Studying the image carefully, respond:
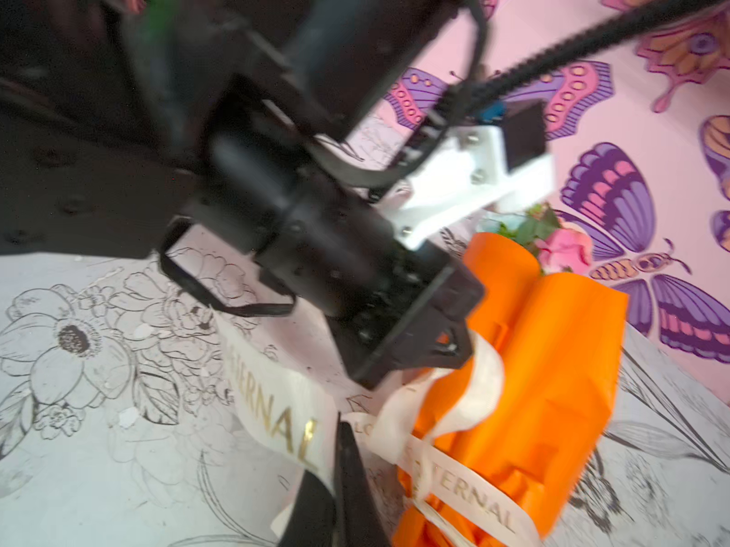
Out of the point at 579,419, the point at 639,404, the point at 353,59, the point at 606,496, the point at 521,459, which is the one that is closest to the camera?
the point at 353,59

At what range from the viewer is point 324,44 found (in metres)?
0.09

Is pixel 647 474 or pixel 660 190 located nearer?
pixel 647 474

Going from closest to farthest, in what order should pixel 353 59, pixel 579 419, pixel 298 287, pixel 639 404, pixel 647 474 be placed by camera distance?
pixel 353 59
pixel 298 287
pixel 579 419
pixel 647 474
pixel 639 404

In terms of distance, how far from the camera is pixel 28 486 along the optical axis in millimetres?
157

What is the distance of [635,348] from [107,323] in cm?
66.3

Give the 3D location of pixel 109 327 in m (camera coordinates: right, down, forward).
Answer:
(-0.191, 0.038, 0.211)

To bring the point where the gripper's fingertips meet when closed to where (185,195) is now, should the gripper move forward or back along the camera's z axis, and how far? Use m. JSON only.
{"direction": "back", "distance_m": 0.017}

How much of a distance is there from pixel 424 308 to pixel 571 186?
496 mm

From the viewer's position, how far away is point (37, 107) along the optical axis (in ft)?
0.16

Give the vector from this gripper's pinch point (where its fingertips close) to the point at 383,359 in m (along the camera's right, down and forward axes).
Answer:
(0.018, -0.015, 0.035)

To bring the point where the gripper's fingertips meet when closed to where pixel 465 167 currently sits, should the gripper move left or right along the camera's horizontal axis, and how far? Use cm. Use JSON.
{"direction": "right", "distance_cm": 6.0}

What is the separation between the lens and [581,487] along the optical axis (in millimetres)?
331

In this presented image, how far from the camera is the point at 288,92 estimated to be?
9.0cm

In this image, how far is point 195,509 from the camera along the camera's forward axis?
0.19 m

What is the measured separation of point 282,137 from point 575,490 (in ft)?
1.30

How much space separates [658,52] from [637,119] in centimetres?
6.9

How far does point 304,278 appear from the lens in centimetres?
13.2

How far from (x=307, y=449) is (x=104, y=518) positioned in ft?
0.60

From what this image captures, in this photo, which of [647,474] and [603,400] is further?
[647,474]

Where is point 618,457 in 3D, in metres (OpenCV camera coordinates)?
(0.273, 0.188, 0.374)

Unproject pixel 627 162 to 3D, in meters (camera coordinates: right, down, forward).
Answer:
(0.356, -0.145, 0.464)

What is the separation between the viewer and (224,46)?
0.231ft

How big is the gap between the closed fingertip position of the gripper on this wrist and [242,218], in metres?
0.08

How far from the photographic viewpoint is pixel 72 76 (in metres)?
0.05

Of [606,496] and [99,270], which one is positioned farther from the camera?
[606,496]

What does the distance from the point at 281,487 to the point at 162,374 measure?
0.11 meters
